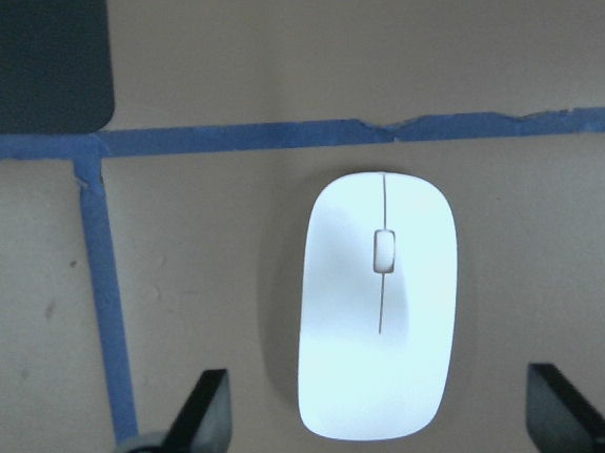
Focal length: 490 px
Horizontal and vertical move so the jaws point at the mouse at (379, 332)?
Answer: 4 mm right, 0 mm up.
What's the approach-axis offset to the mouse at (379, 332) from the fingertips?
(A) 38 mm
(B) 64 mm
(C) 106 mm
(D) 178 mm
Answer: (A) 38 mm
